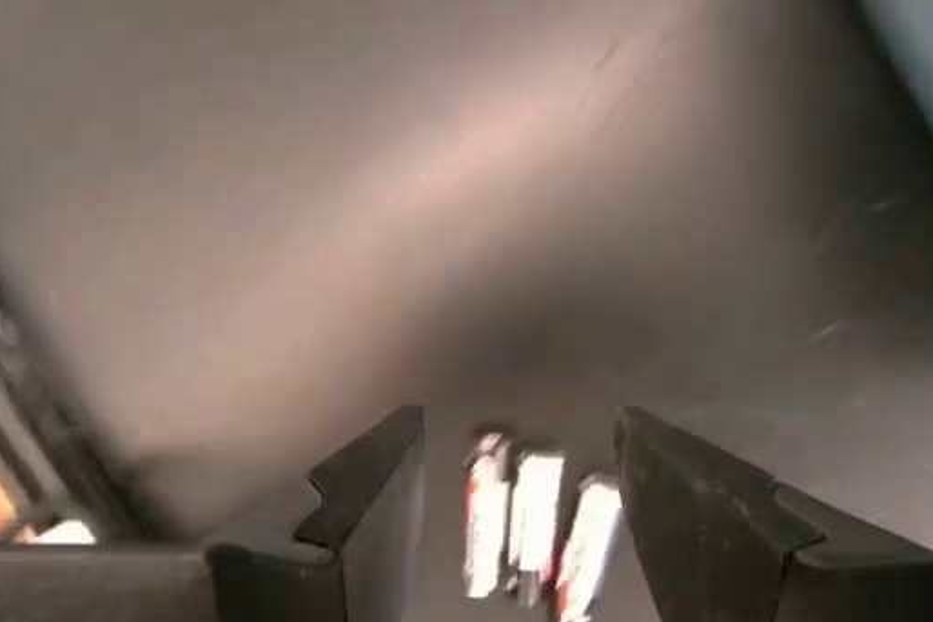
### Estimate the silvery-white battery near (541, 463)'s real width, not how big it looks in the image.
0.6 in

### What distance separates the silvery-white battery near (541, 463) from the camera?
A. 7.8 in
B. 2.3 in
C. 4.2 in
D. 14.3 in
A

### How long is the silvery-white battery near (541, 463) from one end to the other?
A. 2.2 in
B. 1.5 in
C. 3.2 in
A

